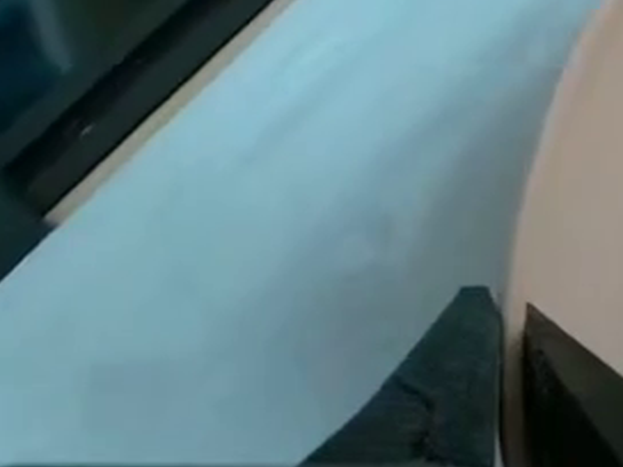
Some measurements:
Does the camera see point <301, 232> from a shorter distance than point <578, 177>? No.
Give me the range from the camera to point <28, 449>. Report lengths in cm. 15.1
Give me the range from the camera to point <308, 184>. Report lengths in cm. 15.5
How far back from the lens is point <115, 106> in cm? 16.2
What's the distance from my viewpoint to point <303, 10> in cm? 16.0
